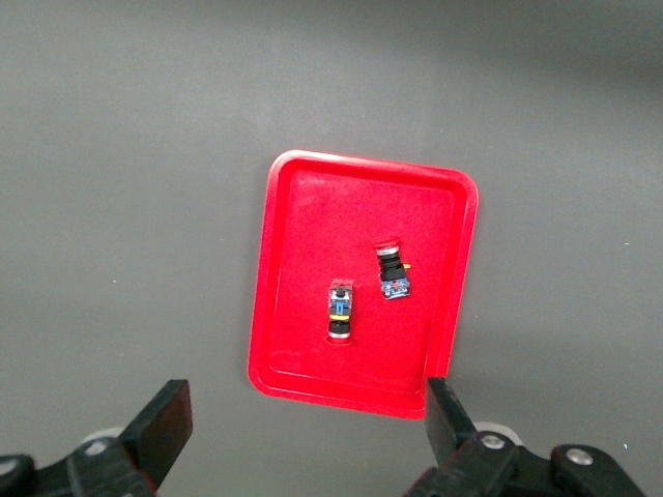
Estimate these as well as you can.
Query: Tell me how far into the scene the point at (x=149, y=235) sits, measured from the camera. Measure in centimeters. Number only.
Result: 56.0
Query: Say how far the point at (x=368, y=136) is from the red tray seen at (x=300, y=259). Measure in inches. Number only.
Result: 7.3
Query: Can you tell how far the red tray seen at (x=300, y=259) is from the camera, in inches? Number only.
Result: 21.6
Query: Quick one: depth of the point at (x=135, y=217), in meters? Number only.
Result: 0.558
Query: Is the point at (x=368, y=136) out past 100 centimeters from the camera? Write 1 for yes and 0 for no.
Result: 0
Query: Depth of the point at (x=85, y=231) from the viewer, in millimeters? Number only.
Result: 565
